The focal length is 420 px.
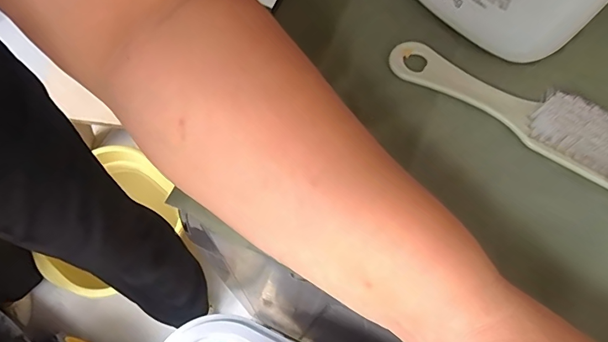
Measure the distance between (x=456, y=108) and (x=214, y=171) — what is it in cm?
16.0

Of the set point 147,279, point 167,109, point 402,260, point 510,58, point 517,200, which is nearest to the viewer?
point 402,260

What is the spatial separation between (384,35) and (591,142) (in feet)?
0.438

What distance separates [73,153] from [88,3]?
0.360 metres

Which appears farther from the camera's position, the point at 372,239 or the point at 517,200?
the point at 517,200

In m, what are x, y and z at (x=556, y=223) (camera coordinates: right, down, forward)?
(0.135, 0.029, 0.232)

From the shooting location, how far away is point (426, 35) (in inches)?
11.03

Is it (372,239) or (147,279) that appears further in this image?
(147,279)

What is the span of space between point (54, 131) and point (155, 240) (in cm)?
25.9

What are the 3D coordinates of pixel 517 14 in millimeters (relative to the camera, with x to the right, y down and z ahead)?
(119, -87, 246)

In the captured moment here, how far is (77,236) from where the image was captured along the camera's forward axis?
1.649 ft

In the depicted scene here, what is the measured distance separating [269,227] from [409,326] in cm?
7.1

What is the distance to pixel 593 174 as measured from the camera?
24.8 centimetres

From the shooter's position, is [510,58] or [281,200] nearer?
[281,200]

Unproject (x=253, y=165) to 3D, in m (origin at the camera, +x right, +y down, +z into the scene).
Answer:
(-0.022, -0.002, 0.178)

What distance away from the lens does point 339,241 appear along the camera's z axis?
174mm

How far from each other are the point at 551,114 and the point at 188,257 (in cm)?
69.9

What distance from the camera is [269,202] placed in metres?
0.179

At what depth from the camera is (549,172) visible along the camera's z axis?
0.249 meters

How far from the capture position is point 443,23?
28.4 cm

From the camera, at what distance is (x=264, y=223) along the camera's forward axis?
184 millimetres

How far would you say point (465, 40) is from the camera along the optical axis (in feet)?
0.926

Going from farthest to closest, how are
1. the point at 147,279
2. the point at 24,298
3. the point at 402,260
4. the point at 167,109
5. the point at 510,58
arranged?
the point at 24,298, the point at 147,279, the point at 510,58, the point at 167,109, the point at 402,260
